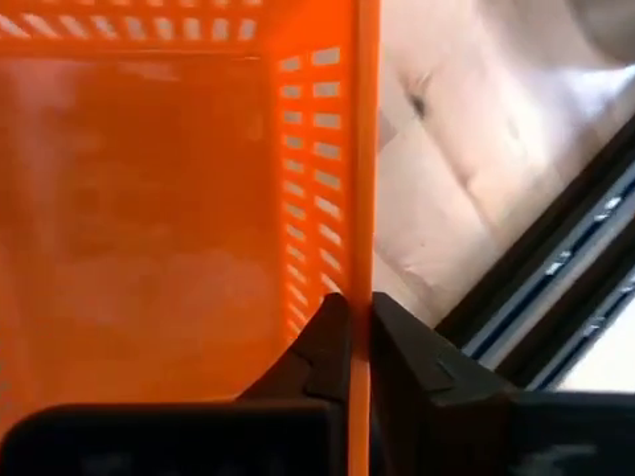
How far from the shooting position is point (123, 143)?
142 millimetres

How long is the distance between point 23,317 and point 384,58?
15.9 centimetres

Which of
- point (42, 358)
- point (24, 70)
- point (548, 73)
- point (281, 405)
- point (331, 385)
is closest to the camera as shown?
point (281, 405)

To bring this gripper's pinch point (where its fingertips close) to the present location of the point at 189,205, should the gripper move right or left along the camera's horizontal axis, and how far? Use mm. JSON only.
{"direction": "left", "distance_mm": 56}

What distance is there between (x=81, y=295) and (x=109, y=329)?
0.017m

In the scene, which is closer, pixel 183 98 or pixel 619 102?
pixel 183 98

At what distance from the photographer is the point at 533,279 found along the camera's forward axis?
7.67 inches

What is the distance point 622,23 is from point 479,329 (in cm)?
15.3

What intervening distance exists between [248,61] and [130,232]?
0.072 m

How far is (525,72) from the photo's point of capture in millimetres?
179

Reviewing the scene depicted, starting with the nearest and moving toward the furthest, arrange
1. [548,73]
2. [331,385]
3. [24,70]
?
[331,385] < [24,70] < [548,73]

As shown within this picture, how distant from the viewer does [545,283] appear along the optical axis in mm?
200

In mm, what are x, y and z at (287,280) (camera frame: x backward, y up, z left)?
(-166, -17, 12)

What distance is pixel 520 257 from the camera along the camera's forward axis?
201 millimetres

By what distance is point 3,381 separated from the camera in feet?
0.499

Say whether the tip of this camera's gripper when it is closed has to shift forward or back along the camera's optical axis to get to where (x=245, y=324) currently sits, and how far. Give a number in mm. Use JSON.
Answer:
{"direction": "forward", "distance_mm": 63}

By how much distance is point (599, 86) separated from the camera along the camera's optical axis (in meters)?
0.197

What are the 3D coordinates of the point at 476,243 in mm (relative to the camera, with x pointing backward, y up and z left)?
(-195, -3, -73)

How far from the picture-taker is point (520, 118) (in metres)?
0.185

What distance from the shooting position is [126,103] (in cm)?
13.8

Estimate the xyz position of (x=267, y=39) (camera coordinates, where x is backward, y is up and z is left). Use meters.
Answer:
(-0.137, 0.064, 0.016)

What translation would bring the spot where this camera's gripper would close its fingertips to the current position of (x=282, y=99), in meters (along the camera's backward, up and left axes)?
(-0.034, 0.065, 0.022)

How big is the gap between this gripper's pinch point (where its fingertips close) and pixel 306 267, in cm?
4.1

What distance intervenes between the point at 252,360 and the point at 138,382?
45 millimetres

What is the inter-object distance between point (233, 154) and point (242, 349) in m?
0.079

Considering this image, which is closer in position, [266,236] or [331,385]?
[331,385]

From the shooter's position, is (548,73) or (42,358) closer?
(42,358)
